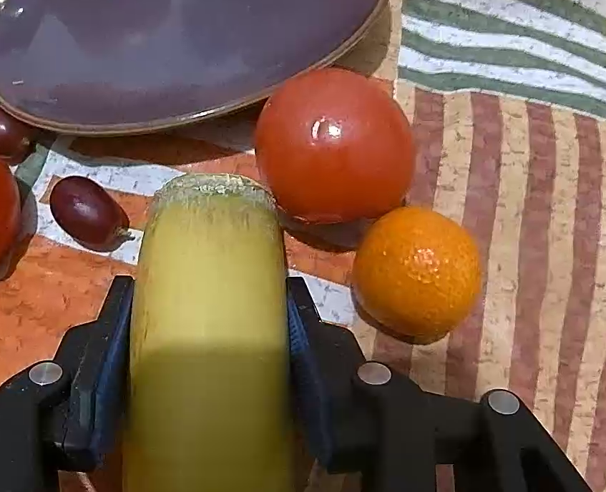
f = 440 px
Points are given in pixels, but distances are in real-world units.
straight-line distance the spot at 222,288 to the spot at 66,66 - 5.4 inches.
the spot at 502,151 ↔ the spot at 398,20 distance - 3.1 inches.
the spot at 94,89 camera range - 6.0 inches.
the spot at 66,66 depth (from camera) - 6.2 inches.
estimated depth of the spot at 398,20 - 7.1 inches.
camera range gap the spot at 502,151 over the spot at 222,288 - 2.3 inches.
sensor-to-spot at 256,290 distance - 3.7 inches.
